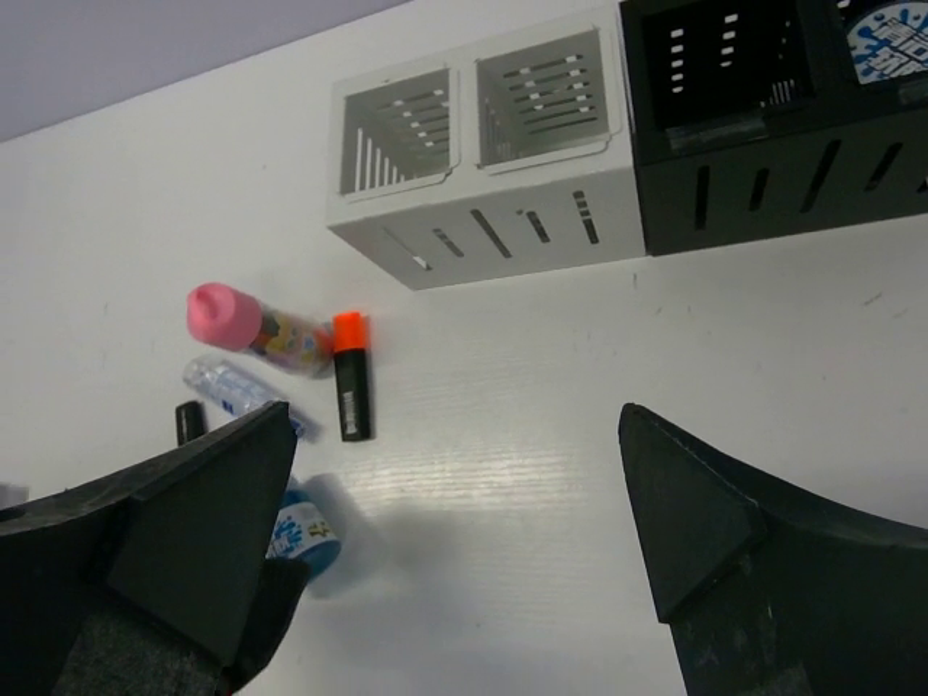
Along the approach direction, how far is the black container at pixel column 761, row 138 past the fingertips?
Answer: roughly 17.5 centimetres
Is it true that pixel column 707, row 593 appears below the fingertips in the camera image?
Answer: yes
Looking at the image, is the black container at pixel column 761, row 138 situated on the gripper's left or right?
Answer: right
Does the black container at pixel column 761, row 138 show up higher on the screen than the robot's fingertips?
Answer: yes
